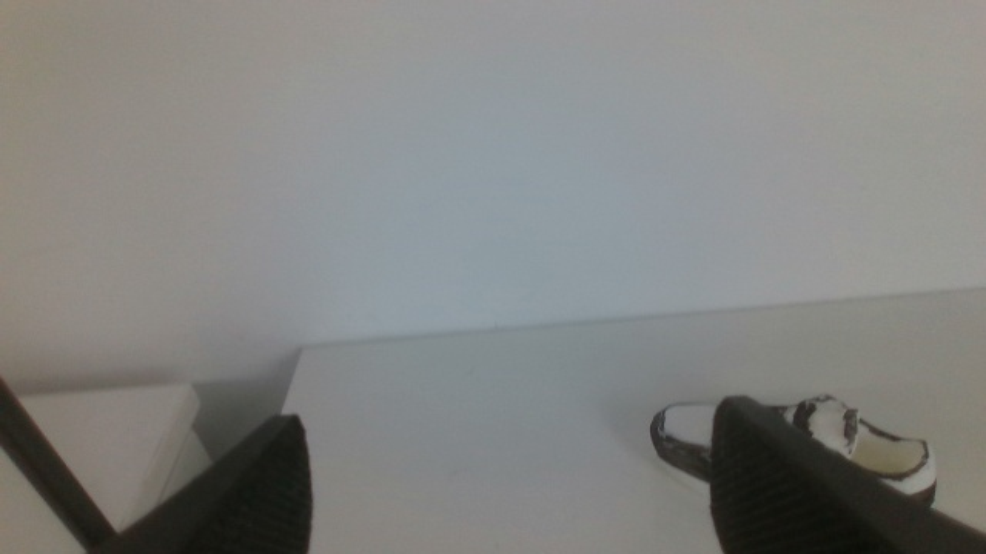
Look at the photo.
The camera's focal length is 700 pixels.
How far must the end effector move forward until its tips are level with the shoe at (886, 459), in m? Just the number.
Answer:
0.249
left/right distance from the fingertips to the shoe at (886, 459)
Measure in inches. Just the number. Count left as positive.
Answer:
-9.0
